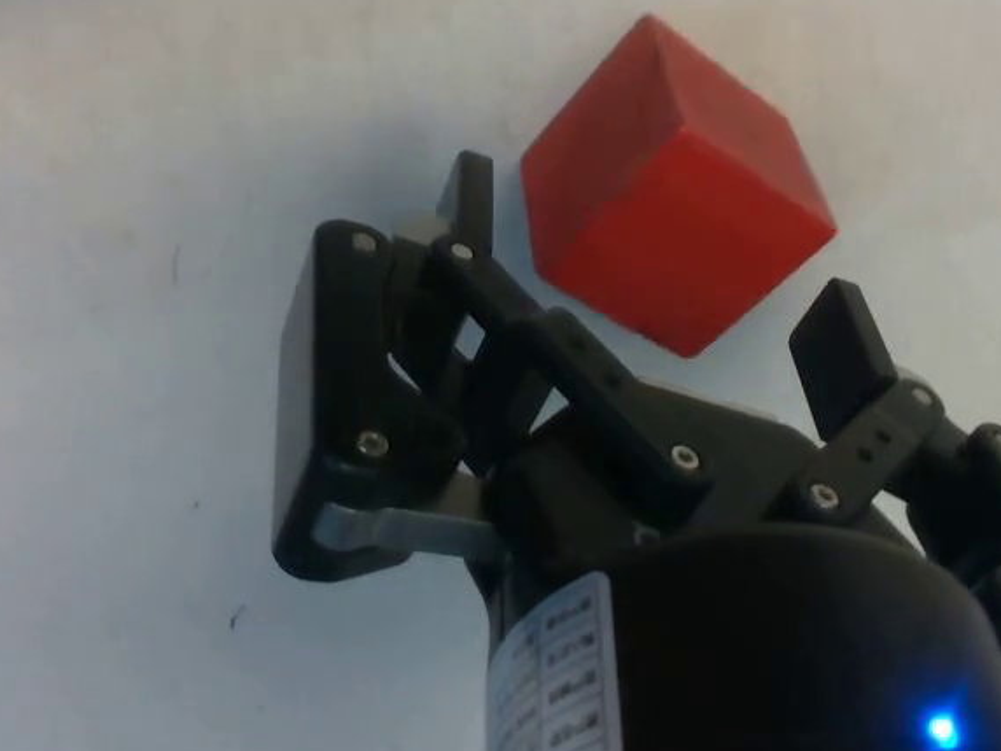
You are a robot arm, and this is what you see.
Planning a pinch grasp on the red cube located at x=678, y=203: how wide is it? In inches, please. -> 2.6 inches.
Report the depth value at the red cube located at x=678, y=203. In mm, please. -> 226 millimeters.
